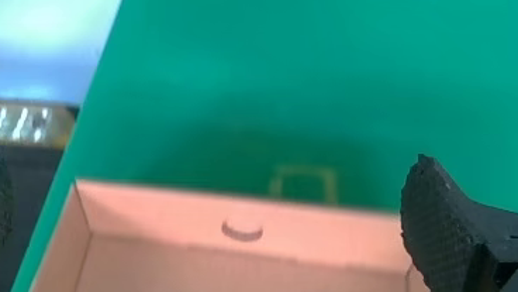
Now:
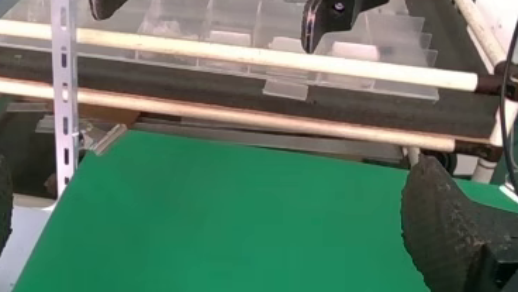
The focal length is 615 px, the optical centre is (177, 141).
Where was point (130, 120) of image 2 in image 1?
out of view
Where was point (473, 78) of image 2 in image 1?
out of view
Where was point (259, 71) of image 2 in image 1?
out of view
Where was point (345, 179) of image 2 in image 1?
out of view
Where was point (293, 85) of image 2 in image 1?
out of view
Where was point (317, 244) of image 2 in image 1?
out of view
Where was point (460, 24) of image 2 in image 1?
out of view
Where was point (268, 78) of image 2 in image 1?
out of view
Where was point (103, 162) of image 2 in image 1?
out of view
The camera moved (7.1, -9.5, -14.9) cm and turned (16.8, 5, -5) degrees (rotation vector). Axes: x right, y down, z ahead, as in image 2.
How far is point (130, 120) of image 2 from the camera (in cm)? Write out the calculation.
Same point in image 1: out of view, so can't triangulate
Depth ≈ 115.5 cm
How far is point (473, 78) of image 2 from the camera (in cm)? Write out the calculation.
Same point in image 1: out of view, so can't triangulate
Depth ≈ 95.7 cm
